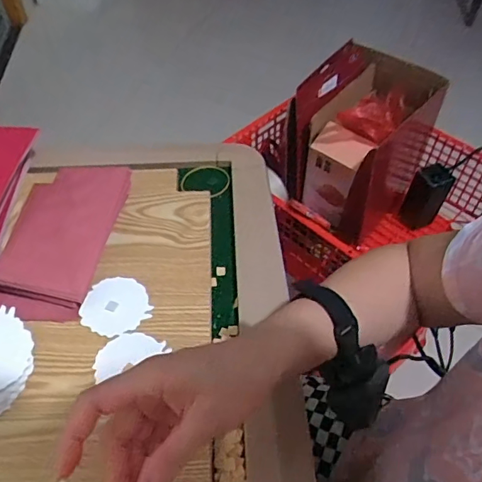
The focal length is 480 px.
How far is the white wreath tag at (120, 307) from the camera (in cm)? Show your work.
Edges: (79, 308), (153, 308)
Real span ≈ 7.7 cm
Span in pixels = 153 - 79 = 74 px
Depth = focal length · real span / span in pixels = 480 · 7.7 / 74 = 49.9 cm
